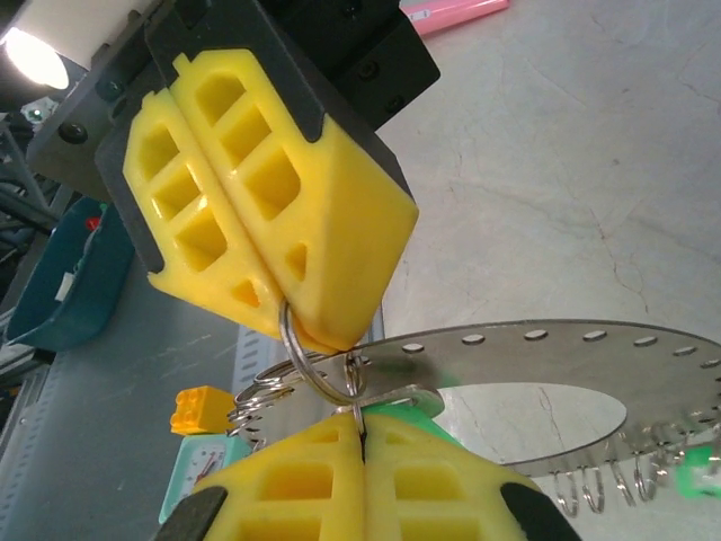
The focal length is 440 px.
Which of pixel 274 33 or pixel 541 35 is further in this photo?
pixel 541 35

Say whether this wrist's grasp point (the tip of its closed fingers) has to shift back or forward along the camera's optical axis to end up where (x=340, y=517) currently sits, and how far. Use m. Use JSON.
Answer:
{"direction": "back", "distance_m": 0.036}

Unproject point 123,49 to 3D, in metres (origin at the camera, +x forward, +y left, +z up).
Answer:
(0.103, 0.054, 0.052)

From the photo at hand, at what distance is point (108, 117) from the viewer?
0.343 ft

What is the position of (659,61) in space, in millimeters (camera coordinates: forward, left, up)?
(290, -201, 139)

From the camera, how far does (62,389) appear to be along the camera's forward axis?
55.9 cm

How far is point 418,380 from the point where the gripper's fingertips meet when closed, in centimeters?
1.9

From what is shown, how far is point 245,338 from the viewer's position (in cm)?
39.7

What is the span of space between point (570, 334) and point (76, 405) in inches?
23.05

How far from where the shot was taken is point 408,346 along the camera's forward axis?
0.296 ft

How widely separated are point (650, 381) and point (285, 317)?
9.5cm

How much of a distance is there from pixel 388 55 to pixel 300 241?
0.075m

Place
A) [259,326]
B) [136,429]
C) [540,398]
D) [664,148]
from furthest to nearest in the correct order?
[136,429], [664,148], [540,398], [259,326]

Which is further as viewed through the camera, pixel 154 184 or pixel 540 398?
pixel 540 398

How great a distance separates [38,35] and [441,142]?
0.311 meters

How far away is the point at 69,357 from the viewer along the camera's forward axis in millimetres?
593

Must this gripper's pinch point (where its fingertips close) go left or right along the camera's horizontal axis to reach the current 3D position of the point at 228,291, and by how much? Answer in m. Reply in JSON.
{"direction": "left", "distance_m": 0.025}

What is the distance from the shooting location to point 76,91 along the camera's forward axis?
0.357ft

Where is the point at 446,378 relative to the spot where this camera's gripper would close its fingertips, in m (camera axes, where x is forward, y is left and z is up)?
(0.009, -0.020, 0.011)

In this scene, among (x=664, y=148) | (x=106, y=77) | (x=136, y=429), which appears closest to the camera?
(x=106, y=77)

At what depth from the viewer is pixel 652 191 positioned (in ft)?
0.826

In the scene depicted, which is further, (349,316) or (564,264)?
(564,264)

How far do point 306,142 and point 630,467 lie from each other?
21.0 centimetres

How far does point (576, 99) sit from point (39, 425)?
679 mm

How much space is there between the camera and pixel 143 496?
374 mm

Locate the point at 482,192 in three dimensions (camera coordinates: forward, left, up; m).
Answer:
(0.323, -0.093, 0.058)

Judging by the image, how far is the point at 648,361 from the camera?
0.333ft
